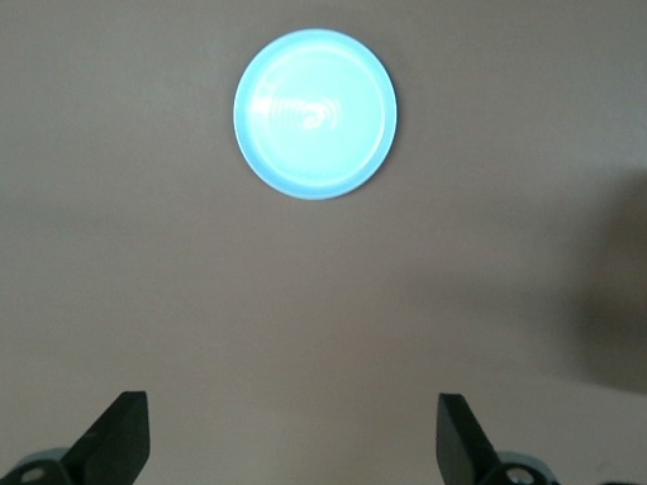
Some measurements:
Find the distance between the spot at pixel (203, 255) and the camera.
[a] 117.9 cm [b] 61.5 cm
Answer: [b] 61.5 cm
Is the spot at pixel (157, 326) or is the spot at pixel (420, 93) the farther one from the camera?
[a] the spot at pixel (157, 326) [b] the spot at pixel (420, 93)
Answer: [a] the spot at pixel (157, 326)
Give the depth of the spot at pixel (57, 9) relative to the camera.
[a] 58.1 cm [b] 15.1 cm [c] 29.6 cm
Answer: [a] 58.1 cm
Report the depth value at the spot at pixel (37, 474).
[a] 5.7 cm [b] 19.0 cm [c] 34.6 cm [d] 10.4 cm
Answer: [d] 10.4 cm
